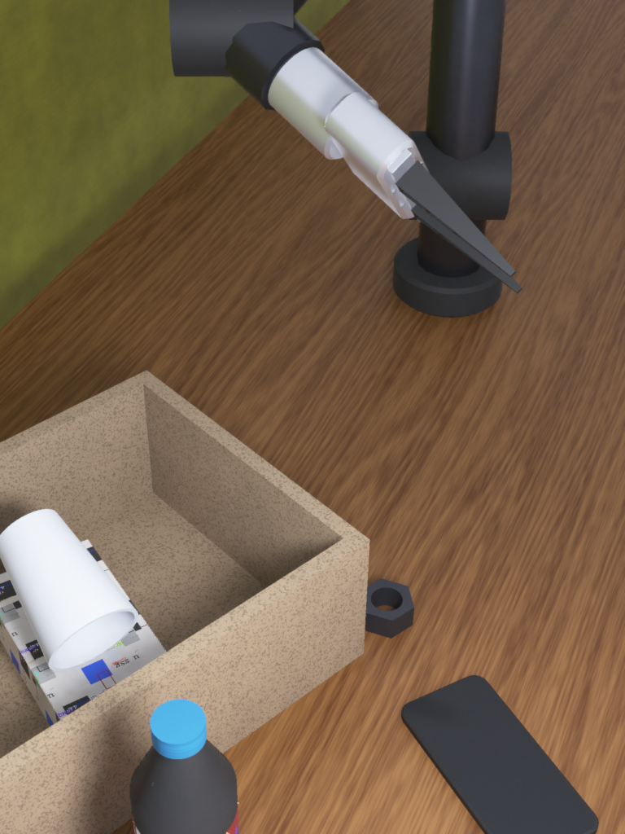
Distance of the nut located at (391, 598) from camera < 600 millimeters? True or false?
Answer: false
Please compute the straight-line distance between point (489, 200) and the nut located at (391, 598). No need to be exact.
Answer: 437 millimeters
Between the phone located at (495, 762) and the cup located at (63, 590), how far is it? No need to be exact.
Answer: 319 millimeters
